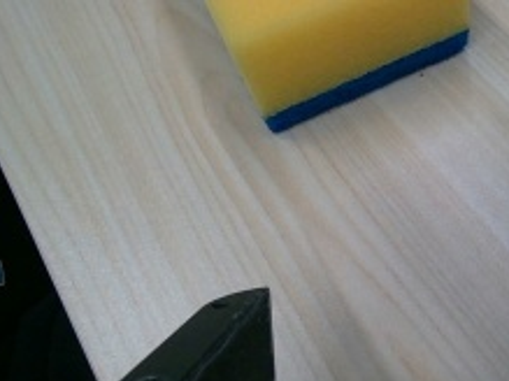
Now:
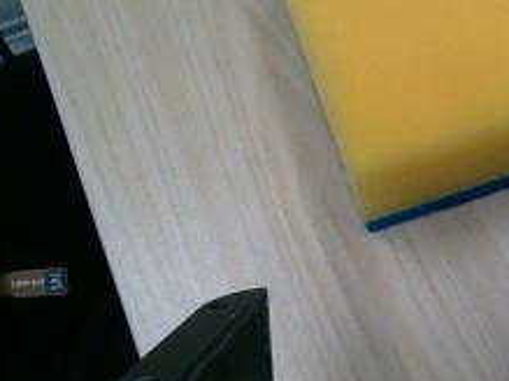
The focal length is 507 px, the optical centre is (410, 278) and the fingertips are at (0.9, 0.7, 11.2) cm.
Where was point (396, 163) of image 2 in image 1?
[275, 36]
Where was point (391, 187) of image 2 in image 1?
[278, 68]
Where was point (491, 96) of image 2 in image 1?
out of view
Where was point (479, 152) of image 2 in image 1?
[359, 24]
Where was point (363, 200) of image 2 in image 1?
[255, 89]
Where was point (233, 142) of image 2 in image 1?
[135, 75]
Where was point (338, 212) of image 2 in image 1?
[242, 122]
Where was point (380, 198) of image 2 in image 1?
[270, 84]
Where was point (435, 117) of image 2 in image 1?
out of view
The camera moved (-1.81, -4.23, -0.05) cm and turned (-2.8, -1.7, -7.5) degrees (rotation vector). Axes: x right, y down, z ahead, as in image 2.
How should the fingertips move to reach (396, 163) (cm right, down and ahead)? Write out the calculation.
In image 1: (275, 36)
Lens distortion: small
Corrected for the turn = (275, 36) rotated by (2.8, 1.7, 7.5) degrees = (323, -8)
Disparity in y = -8 - 163 = -171 px
Pixels from centre = -8 - 278 = -286 px
Depth = (focal length * move down - pixels from centre * move ahead) / disparity = (507 * (-4.23) - (-286) * (-0.05)) / (-171) = (-2144.61 - 14.3) / (-171) = -2158.91 / (-171) = 12.6 cm
Right of the camera = (x - centre x) * depth / focal length = (396 - 410) * 12.6 / 507 = -0.3 cm
Down from the camera = (y - centre y) * depth / focal length = (163 - 278) * 12.6 / 507 = -2.9 cm
Offset = (right, down, depth) - fingertips = (-0.3, -2.9, 12.6) - (0.9, 0.7, 11.2) = (-1.2, -3.6, 1.4) cm
Is that point where the fingertips would close? no
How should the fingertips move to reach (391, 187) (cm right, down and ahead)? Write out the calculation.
In image 1: (278, 68)
Lens distortion: small
Corrected for the turn = (278, 68) rotated by (2.8, 1.7, 7.5) degrees = (322, 25)
Disparity in y = 25 - 187 = -162 px
Pixels from centre = 25 - 278 = -253 px
Depth = (focal length * move down - pixels from centre * move ahead) / disparity = (507 * (-4.23) - (-253) * (-0.05)) / (-162) = (-2144.61 - 12.65) / (-162) = -2157.26 / (-162) = 13.3 cm
Right of the camera = (x - centre x) * depth / focal length = (391 - 410) * 13.3 / 507 = -0.5 cm
Down from the camera = (y - centre y) * depth / focal length = (187 - 278) * 13.3 / 507 = -2.4 cm
Offset = (right, down, depth) - fingertips = (-0.5, -2.4, 13.3) - (0.9, 0.7, 11.2) = (-1.4, -3.1, 2.1) cm
Is that point where the fingertips would close? no
